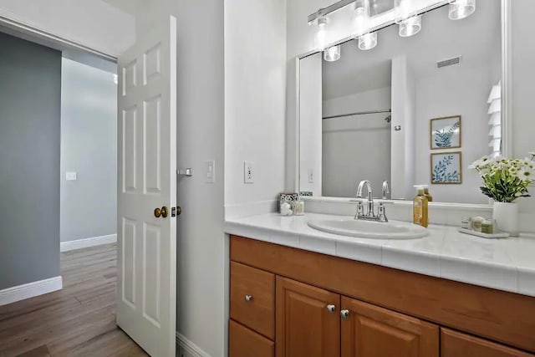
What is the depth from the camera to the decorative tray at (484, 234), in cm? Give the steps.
Edges: (458, 231), (508, 237)
True size parallel to the image plane ≈ 18.7 cm
Size in the image = sqrt((508 - 458)^2 + (237 - 231)^2) = 50 px
Focal length ≈ 260 px
Depth = focal length * true size / size in the image = 260 * 18.7 / 50 = 97.2 cm
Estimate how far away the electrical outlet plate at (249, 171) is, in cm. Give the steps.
Edges: (248, 161), (248, 183)
True size parallel to the image plane ≈ 13.1 cm
Size in the image = 183 - 161 = 22 px
Depth = focal length * true size / size in the image = 260 * 13.1 / 22 = 154.8 cm
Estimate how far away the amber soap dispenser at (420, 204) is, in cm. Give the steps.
Edges: (420, 185), (420, 225)
True size parallel to the image plane ≈ 18.4 cm
Size in the image = 225 - 185 = 40 px
Depth = focal length * true size / size in the image = 260 * 18.4 / 40 = 119.6 cm
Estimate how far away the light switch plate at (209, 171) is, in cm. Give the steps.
Edges: (210, 160), (210, 183)
True size parallel to the image plane ≈ 12.7 cm
Size in the image = 183 - 160 = 23 px
Depth = focal length * true size / size in the image = 260 * 12.7 / 23 = 143.6 cm
